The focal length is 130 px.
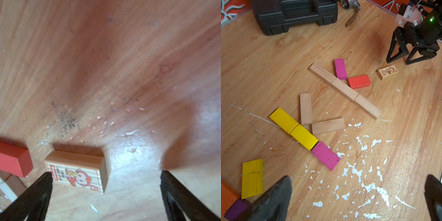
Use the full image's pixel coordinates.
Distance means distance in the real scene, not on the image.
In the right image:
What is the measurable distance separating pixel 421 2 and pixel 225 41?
529mm

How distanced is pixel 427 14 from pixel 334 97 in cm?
30.2

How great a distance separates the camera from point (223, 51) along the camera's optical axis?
0.419 meters

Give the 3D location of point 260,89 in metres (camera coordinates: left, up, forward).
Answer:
(0.171, 0.050, 0.378)

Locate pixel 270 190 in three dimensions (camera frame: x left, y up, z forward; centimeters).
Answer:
(3.3, -4.3, 8.7)

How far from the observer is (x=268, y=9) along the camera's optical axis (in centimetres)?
38.8

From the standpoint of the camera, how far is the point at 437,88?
0.374 metres

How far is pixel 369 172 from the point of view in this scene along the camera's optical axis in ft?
0.982

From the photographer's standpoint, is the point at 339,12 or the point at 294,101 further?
the point at 339,12

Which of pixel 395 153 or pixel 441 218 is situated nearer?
pixel 441 218

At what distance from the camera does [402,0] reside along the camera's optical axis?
0.510m

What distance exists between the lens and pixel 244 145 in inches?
13.02

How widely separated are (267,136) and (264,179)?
0.080 m

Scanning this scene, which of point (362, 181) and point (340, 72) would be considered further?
point (340, 72)

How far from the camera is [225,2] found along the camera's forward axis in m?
0.457

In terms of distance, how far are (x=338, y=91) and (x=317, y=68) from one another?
0.273 feet

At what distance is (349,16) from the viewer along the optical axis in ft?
1.588
